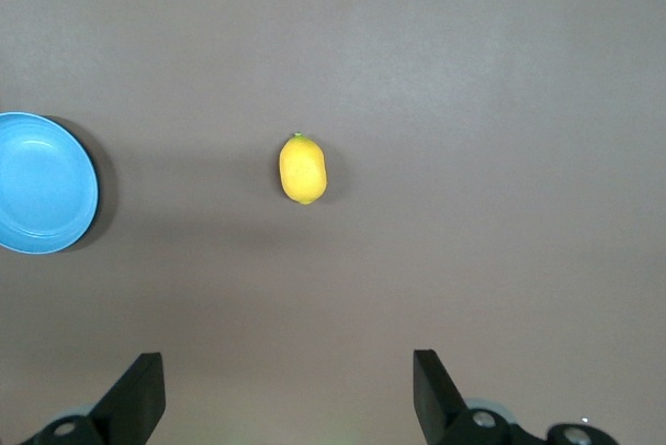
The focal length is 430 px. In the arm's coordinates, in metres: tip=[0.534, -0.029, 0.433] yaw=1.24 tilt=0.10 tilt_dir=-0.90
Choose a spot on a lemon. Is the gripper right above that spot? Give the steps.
Lemon: pixel (301, 162)
Where the gripper would land: (321, 188)
Error right in the picture ~ -0.025 m
Error up in the picture ~ 0.035 m
Picture right, in the arm's axes = (cos(yaw), sin(yaw)) = (cos(1.24), sin(1.24)) = (0.325, 0.946)
Picture up, in the arm's axes = (-sin(yaw), cos(yaw)) = (-0.946, 0.325)
Move = error right * picture right + error up * picture up = -0.025 * (0.325, 0.946) + 0.035 * (-0.946, 0.325) = (-0.041, -0.012) m
Goal = tip + move = (0.534, -0.029) + (-0.041, -0.012) = (0.493, -0.041) m
Length of the move = sqrt((-0.041)**2 + (-0.012)**2) = 0.043 m
Lined up (within 0.02 m)? 0.043 >= 0.02, so no
